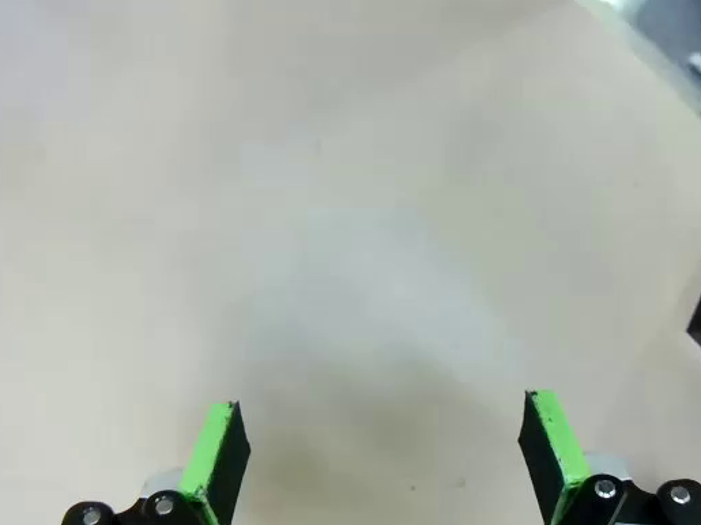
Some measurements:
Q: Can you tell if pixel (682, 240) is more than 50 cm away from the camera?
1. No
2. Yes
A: 1
